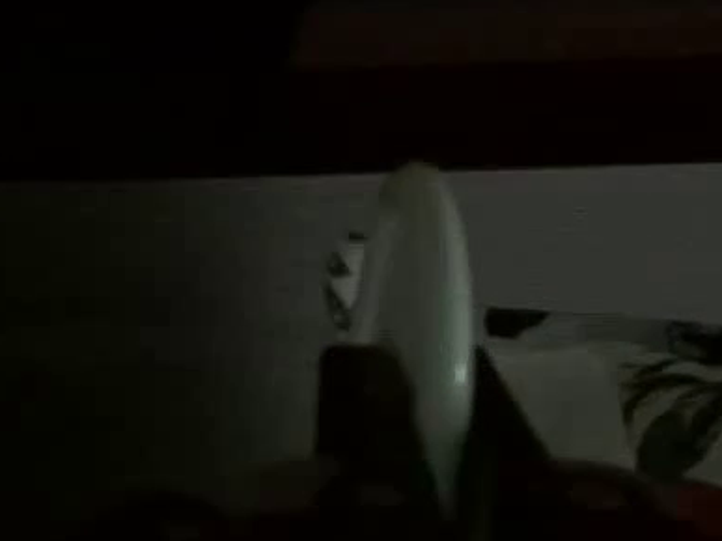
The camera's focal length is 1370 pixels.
Range to pixel <418, 385>? Answer in a sentence.
Pixel <418, 385> is at a depth of 15.1 cm.
Estimate how far pixel <612, 413> lies from pixel <191, 338> in the physical scene. Answer in a sentence.
Pixel <191, 338> and pixel <612, 413> are 23.9 cm apart.
What's the 3D distance pixel <555, 252> to pixel <596, 368>? Answer in a sentence.
The actual distance between pixel <555, 252> and pixel <596, 368> is close to 10.9 cm.
Pixel <191, 338> or pixel <596, 368>: which one is nearer the camera? Answer in a sentence.
Comparing pixel <191, 338> and pixel <596, 368>, the smaller distance from the camera belongs to pixel <596, 368>.
Which is at a greater distance from the camera, pixel <612, 413> or pixel <631, 234>? Answer in a sentence.
For pixel <612, 413> versus pixel <631, 234>, the deeper object is pixel <631, 234>.
How far away does pixel <555, 252> sit from the point where this was shot? Answer in a sentence.
From the lens, pixel <555, 252> is about 47.1 cm away.
